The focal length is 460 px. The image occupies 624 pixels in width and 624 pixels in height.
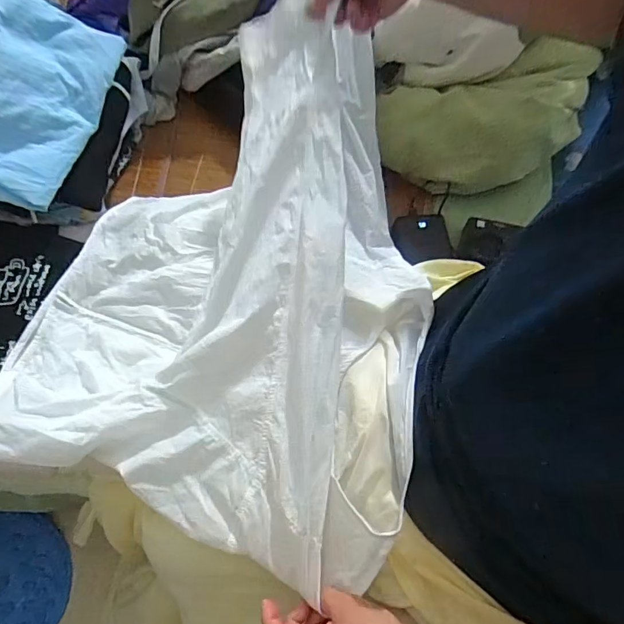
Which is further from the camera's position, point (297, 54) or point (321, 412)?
point (297, 54)

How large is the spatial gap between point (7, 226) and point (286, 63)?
40.9cm

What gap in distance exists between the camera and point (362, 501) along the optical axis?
1.311 ft

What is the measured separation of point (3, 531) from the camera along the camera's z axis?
2.576 feet

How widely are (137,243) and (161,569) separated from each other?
0.39m

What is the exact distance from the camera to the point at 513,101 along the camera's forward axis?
2.179 feet

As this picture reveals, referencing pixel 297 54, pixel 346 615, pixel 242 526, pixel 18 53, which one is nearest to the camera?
pixel 346 615

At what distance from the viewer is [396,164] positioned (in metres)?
0.70

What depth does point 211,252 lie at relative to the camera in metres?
0.58

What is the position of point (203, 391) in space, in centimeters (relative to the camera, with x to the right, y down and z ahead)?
(-10.8, 8.0, 43.9)

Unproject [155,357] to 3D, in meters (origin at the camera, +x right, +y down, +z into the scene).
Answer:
(-0.184, 0.055, 0.519)

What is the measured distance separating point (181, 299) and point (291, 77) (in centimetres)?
26.2

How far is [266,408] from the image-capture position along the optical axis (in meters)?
0.43

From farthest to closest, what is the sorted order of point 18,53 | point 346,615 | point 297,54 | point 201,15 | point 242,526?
1. point 201,15
2. point 18,53
3. point 297,54
4. point 242,526
5. point 346,615

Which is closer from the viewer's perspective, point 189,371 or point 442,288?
point 189,371

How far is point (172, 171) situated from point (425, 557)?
2.110ft

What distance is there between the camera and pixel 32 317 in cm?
52.7

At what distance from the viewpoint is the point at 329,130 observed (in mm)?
465

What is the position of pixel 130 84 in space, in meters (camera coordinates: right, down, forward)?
(-0.259, -0.317, 0.678)

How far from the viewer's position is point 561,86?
659 millimetres

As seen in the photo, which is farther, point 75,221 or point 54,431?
point 75,221

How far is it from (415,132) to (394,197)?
88mm

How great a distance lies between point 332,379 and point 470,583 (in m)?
0.21
